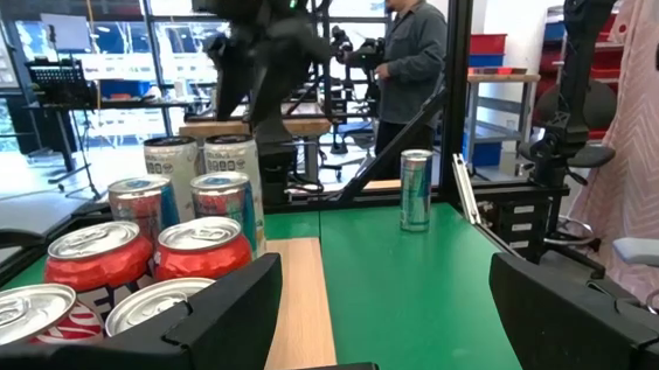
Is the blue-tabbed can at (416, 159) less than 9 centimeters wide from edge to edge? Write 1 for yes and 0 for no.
1
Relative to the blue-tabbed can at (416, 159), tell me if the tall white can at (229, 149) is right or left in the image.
left
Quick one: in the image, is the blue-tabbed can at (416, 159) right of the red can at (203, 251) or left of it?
right
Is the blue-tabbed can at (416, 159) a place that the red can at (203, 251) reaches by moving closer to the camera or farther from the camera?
farther
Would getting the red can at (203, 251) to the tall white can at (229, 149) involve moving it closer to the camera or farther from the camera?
farther
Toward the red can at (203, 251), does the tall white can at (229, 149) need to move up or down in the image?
down
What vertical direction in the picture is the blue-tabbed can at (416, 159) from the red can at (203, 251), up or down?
up
